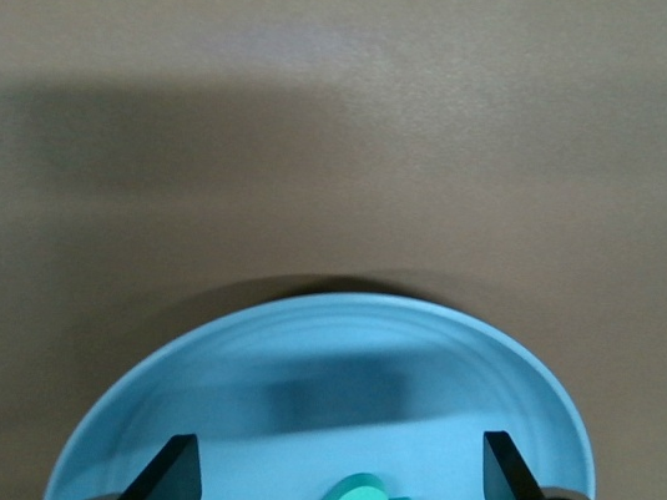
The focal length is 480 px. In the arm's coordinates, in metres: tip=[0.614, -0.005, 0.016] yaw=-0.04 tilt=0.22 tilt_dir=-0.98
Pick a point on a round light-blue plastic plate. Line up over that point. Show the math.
Round light-blue plastic plate: pixel (221, 387)
Spot straight below the gripper: (339, 412)
Gap right in the picture ≈ -0.041 m
Gap up in the picture ≈ 0.015 m
Picture right, in the arm's axes = (cos(yaw), sin(yaw)) = (cos(-0.04), sin(-0.04)) = (0.999, -0.040)
Picture up, in the arm's axes = (-sin(yaw), cos(yaw)) = (0.040, 0.999)
Move = gap right * picture right + gap up * picture up = -0.041 * (0.999, -0.040) + 0.015 * (0.040, 0.999) = (-0.040, 0.017) m
New position = tip + move = (0.614, -0.005) + (-0.040, 0.017) = (0.574, 0.012) m
Distance to move = sqrt((-0.040)^2 + 0.017^2) = 0.043 m
Lined up already (within 0.02 m)? 0.043 >= 0.02, so no
